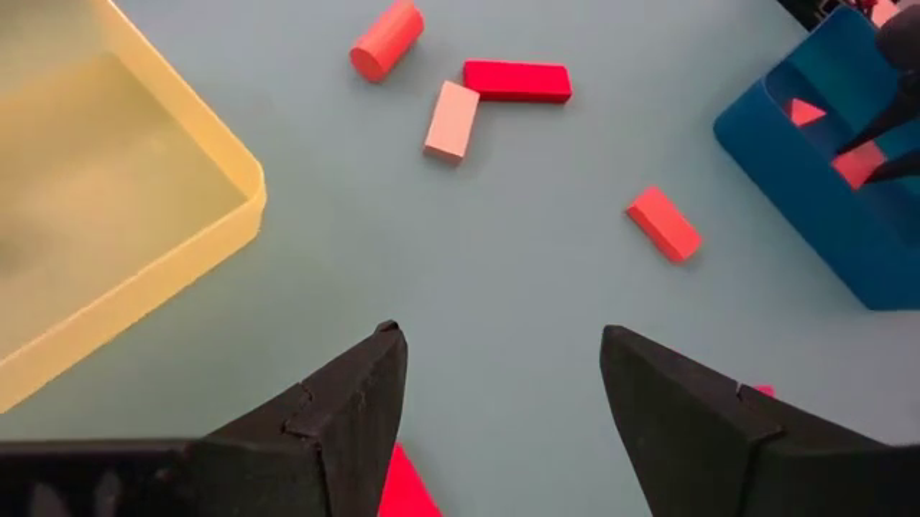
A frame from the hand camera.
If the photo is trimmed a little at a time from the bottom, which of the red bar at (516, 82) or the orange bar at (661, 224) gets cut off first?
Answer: The orange bar
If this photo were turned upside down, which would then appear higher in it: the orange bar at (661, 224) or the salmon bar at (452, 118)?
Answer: The orange bar
